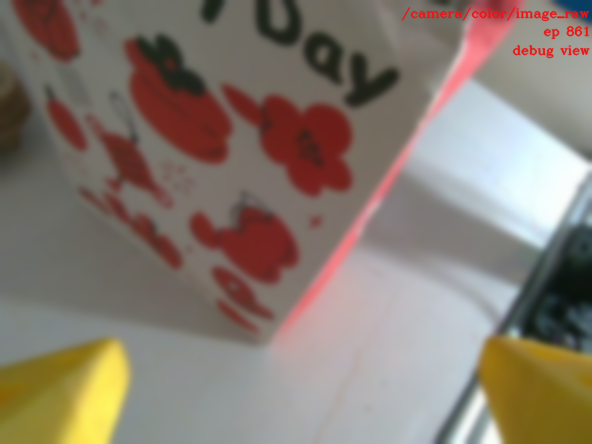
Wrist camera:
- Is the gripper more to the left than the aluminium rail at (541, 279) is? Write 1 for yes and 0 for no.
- 1
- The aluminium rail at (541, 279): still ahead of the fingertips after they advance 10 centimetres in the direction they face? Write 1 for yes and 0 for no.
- 1
